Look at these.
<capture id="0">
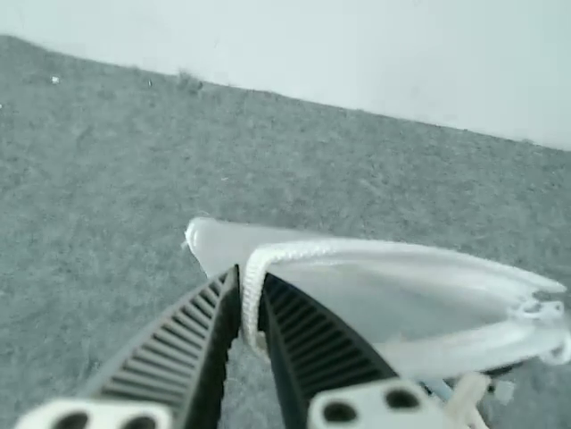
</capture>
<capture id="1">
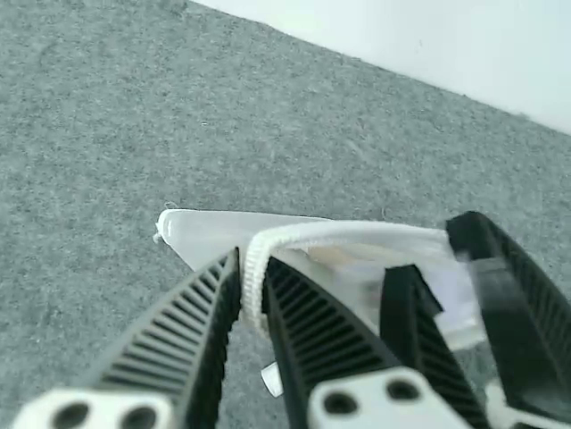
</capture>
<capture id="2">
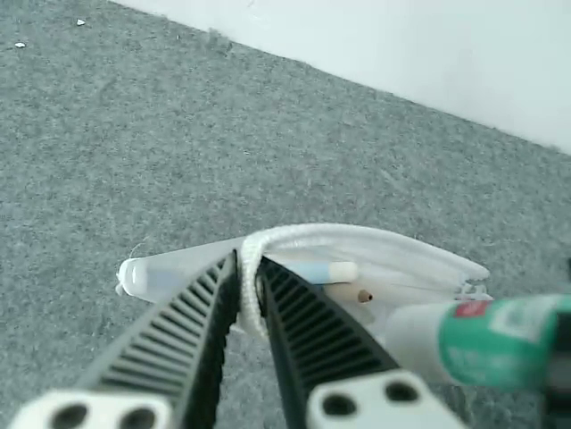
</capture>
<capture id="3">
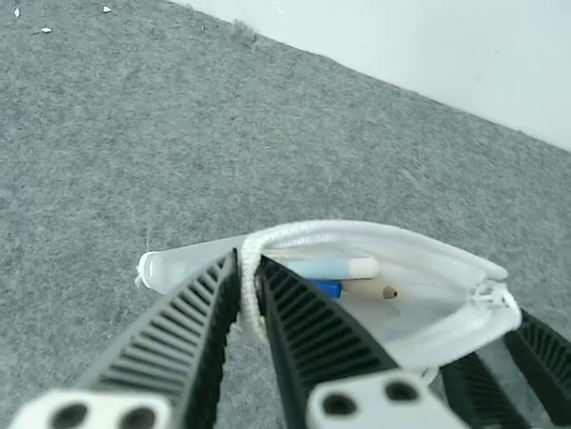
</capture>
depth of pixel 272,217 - 33.5 centimetres
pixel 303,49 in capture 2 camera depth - 44.0 centimetres
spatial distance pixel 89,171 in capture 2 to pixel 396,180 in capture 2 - 27.1 centimetres
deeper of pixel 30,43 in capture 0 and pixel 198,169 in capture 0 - Pixel 30,43 in capture 0
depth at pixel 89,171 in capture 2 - 34.1 centimetres
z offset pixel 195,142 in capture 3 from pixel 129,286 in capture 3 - 5.9 centimetres
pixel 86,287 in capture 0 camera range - 30.8 centimetres
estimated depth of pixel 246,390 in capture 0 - 27.3 centimetres
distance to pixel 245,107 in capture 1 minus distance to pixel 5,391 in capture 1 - 12.5 centimetres
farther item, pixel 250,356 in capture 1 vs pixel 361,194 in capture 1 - Pixel 361,194 in capture 1
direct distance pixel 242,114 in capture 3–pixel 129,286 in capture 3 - 18.1 centimetres
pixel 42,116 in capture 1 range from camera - 33.9 centimetres
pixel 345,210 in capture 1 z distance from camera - 34.9 centimetres
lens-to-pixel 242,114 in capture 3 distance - 37.5 centimetres
